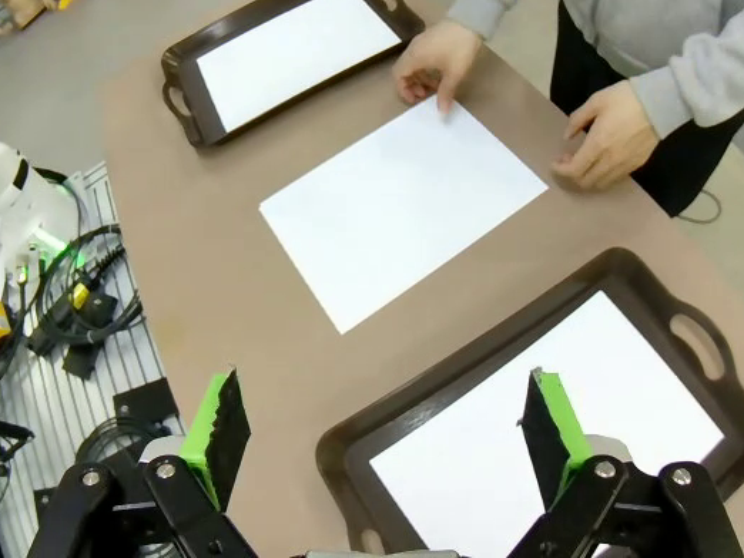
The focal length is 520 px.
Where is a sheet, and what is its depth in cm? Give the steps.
Position in the image: (391, 208)
Opposite edges: (300, 271), (492, 135)
Apparent size = √((492 - 300)² + (271 - 135)²) = 235 px
True size ≈ 29.5 cm
Distance from the camera = focal length · true size / apparent size = 520 · 29.5 / 235 = 65.3 cm
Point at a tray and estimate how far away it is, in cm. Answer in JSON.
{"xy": [198, 116], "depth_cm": 75.1}
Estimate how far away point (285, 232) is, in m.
0.625
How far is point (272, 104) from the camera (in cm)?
73.1
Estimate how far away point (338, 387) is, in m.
0.522
